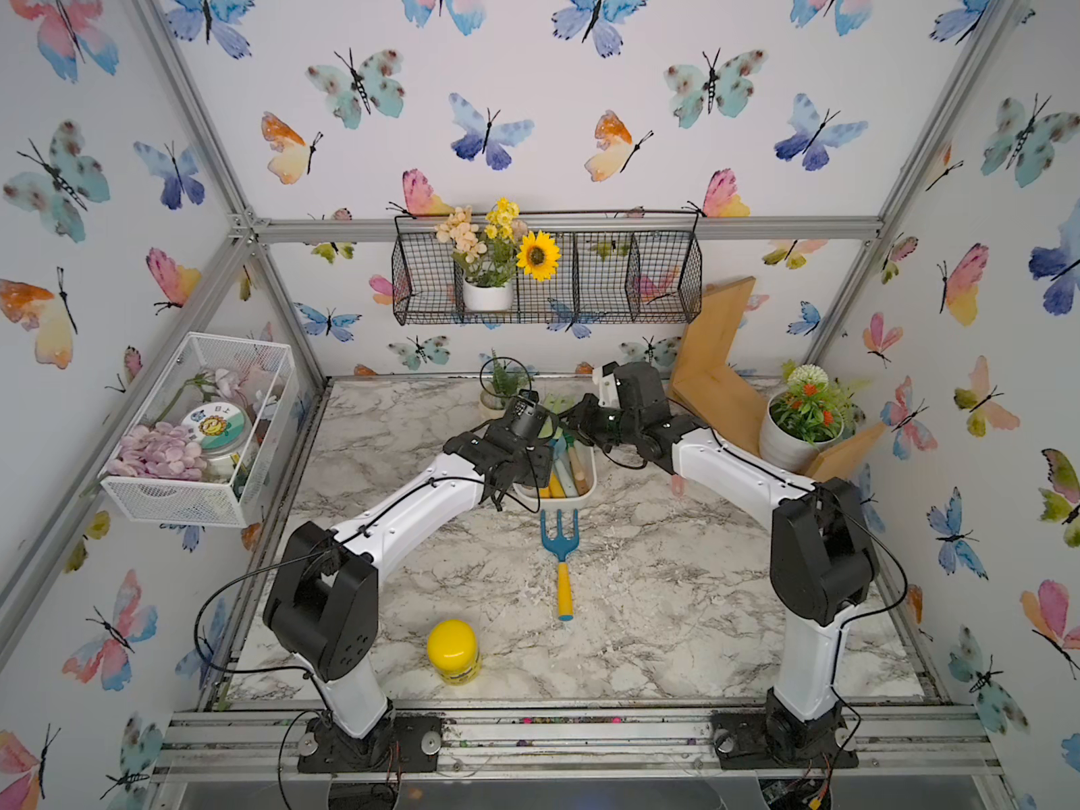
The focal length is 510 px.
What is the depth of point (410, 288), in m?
1.028
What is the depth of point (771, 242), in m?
1.005
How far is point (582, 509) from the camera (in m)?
1.000
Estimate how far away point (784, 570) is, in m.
0.535
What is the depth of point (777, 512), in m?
0.518
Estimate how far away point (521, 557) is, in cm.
94.5
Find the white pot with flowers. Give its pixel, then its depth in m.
(487, 253), 0.875 m
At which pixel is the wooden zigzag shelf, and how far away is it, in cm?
(730, 403), 108.9 cm
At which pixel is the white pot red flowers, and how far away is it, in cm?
(811, 413), 84.1 cm
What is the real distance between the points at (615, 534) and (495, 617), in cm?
27.3
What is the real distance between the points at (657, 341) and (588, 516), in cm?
46.6
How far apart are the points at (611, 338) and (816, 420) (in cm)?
49.2
